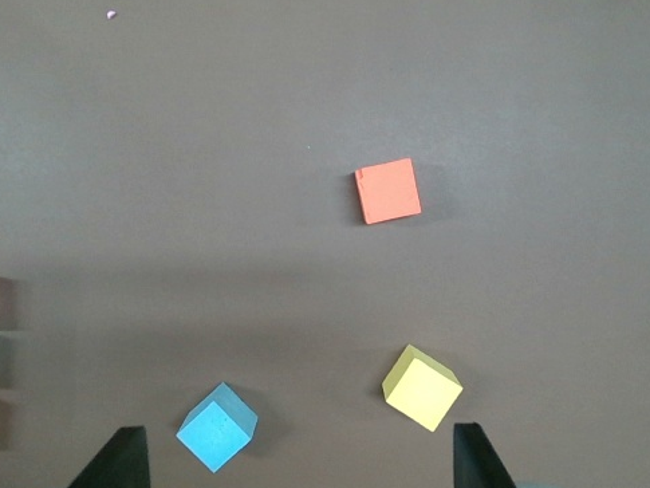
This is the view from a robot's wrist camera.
Prompt: distance camera the spot at (283, 479)
In inches, please. Round it. Don't use digits.
Response: twenty-five inches

Prompt: Length of the straight line joining the spot at (362, 58) and the spot at (333, 98)? In inches, please. Round it. Don't use digits.
Response: two inches

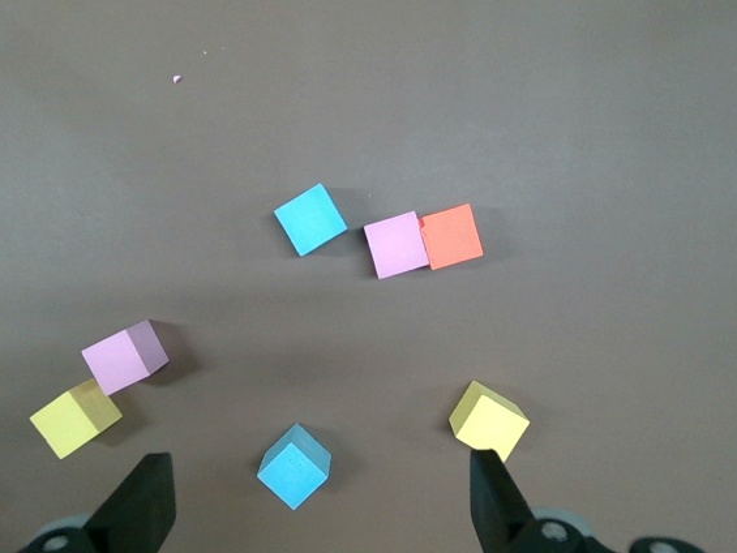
Prompt: distance camera the spot at (347, 451)
In inches, please. Round it. Don't use digits.
Response: twenty-five inches

Prompt: Length of the straight line joining the spot at (322, 78) and the spot at (515, 528)? In inches, please. Round it. Don't use digits.
Response: twenty-three inches

